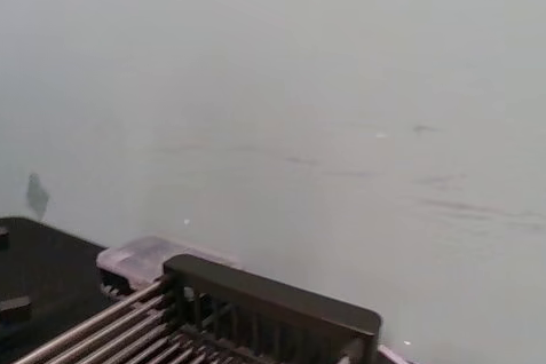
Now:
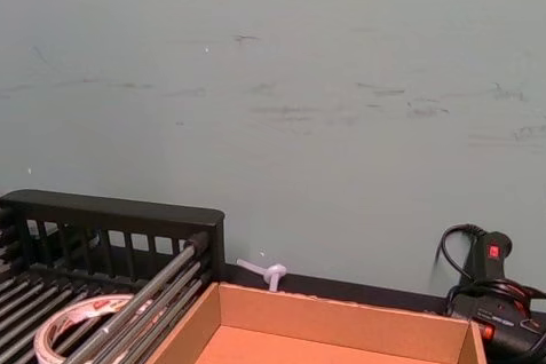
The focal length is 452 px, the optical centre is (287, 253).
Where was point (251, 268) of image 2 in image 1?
[395, 360]
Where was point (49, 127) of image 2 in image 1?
[212, 187]
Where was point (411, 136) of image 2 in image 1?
out of view
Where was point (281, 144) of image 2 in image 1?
[448, 241]
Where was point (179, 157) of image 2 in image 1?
[334, 234]
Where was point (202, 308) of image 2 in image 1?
out of view
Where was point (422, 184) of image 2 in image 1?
out of view
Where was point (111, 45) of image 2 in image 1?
[282, 120]
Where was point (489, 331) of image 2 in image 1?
out of view
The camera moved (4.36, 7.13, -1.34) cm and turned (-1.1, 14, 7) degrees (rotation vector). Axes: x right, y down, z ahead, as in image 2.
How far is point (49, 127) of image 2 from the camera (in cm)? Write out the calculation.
In image 1: (212, 187)
Lens distortion: small
Without the rotation = (212, 187) rotated by (1.1, -14, -7) degrees = (82, 190)
Shift in y = 190 − 127 = 63 px
Pixels from centre = 190 − 253 = -63 px
Depth = (focal length × move down − pixels from centre × move ahead) ÷ shift = (452 × 7.13 − (-63) × (-1.34)) ÷ 63 = (3222.76 − 84.42) ÷ 63 = 3138.34 ÷ 63 = 49.8 cm
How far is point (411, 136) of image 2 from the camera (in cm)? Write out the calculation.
In image 1: out of view, so can't triangulate
Depth ≈ 37.8 cm
